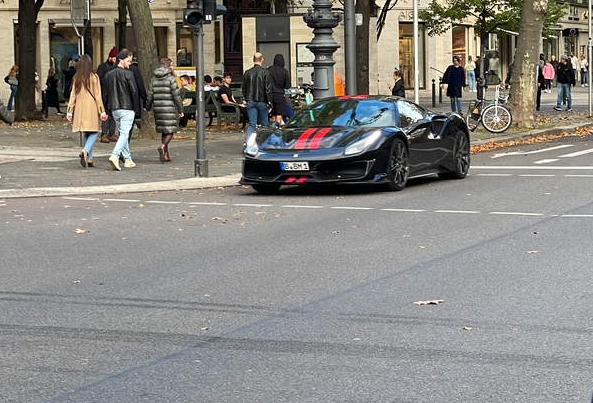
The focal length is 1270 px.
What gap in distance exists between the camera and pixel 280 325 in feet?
24.7

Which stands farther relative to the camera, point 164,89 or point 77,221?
point 164,89

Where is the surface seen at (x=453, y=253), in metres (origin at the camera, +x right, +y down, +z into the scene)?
(1.30, 0.43, 10.48)

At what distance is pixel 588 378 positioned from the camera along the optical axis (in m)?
6.02

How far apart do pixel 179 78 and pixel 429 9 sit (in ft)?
83.5

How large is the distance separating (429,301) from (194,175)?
11.2 metres

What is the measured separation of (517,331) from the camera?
23.6 feet

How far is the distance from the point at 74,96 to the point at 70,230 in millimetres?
7857

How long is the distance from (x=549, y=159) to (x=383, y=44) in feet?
128

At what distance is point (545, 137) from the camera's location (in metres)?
29.1

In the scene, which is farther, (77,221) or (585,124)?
(585,124)

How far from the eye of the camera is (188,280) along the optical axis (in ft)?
30.7

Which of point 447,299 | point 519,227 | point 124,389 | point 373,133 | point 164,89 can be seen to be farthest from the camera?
point 164,89

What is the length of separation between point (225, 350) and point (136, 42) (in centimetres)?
2104

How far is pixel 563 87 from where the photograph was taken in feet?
133

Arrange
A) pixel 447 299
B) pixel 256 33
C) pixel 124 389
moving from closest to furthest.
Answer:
pixel 124 389 < pixel 447 299 < pixel 256 33

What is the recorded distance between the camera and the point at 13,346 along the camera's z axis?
704cm

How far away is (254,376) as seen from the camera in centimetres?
616

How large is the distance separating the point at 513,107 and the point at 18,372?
25524mm

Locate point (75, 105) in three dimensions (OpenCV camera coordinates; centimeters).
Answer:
(-352, -153, 2024)

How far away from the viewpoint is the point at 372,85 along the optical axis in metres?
42.2

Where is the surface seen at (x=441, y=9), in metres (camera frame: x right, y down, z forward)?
(6.12, -8.10, 53.46)

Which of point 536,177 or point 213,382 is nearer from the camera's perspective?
point 213,382
